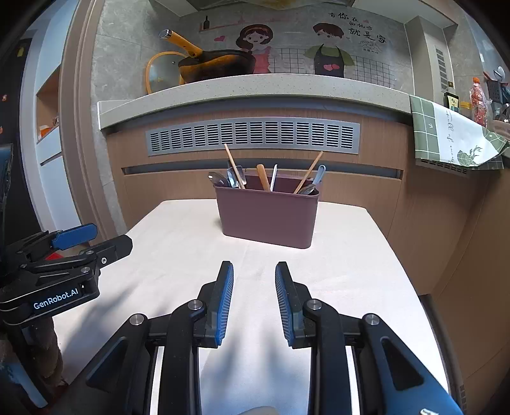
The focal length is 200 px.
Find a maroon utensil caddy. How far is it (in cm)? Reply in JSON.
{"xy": [279, 216], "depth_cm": 32.4}
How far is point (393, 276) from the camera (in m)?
0.254
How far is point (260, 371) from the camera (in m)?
0.156
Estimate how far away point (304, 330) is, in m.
0.067
